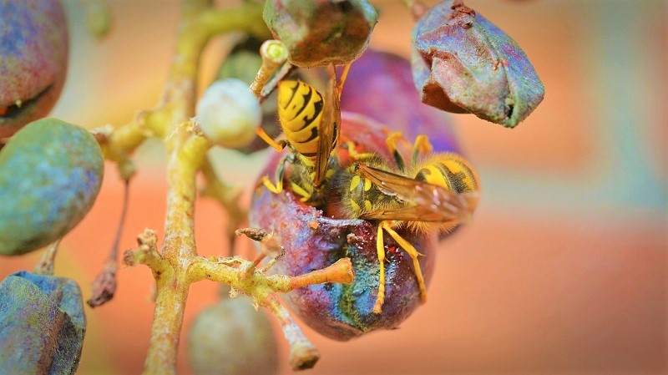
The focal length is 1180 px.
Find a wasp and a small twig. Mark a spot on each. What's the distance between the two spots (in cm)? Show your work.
Wasp: at (407, 197), depth ≈ 8.7 cm
Small twig: at (111, 263), depth ≈ 9.1 cm
Offset in the image plane ≈ 2.3 cm
Depth offset = 9.1 − 8.7 = 0.4 cm
Straight-line distance = √(offset in the image plane² + depth offset²) = √(2.3² + 0.4²) = 2.3 cm
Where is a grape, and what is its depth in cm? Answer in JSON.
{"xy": [336, 245], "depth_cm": 8.8}
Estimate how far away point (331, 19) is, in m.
0.076
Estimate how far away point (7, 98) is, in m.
0.087
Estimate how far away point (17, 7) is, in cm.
8.9
